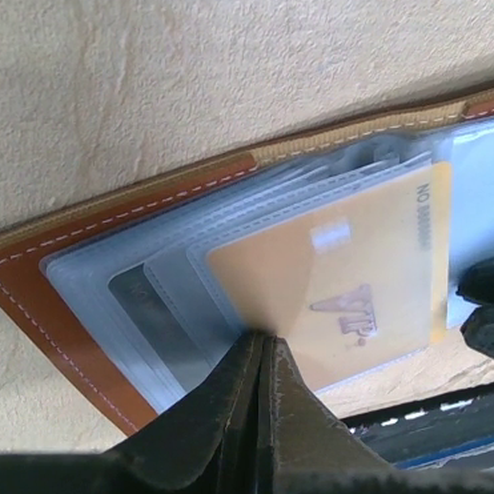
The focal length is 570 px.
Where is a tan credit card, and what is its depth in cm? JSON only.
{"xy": [332, 280], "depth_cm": 13.8}
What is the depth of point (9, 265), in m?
0.108
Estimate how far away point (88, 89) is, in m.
0.092
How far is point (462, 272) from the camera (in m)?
0.162
